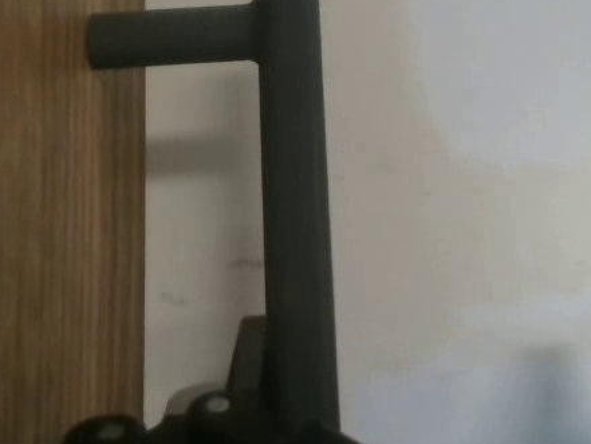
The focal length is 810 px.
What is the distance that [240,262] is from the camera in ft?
0.82

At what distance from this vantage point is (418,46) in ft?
0.85

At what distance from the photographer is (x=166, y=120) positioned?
0.26 m

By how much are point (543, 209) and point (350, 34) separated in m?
0.08

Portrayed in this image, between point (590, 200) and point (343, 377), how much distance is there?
0.09 metres

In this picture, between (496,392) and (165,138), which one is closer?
(496,392)

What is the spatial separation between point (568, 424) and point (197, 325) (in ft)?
0.36

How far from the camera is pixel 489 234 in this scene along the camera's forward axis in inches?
9.61

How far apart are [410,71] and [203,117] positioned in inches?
2.68

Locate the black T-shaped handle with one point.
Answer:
[295, 142]

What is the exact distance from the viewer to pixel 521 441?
0.23 meters

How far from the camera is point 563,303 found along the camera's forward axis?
238mm

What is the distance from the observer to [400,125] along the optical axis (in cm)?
25.3

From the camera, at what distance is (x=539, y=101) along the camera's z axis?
0.822 ft

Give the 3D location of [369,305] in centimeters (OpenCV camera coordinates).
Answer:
(2.2, 2.5, 24.4)

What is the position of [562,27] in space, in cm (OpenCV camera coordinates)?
(8.4, -6.1, 25.4)
